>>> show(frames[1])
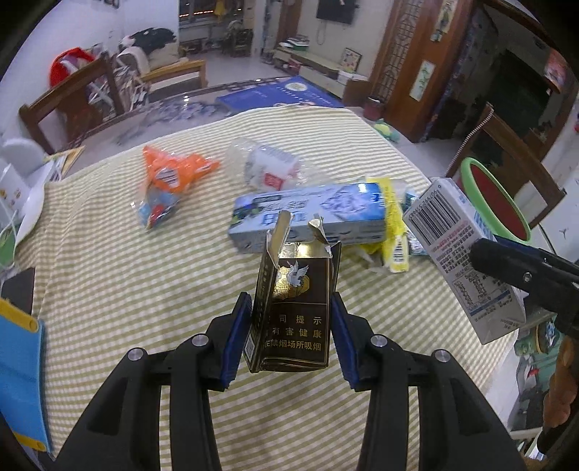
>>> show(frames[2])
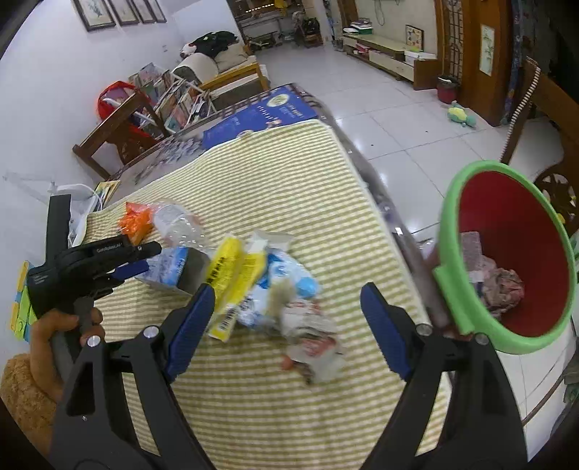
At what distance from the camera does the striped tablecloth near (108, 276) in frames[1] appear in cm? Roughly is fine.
19 centimeters
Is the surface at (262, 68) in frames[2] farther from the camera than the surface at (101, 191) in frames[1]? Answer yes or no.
yes
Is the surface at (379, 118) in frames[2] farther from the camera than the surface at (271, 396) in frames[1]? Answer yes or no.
yes
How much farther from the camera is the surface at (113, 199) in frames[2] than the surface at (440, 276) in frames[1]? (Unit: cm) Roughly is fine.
28 centimeters
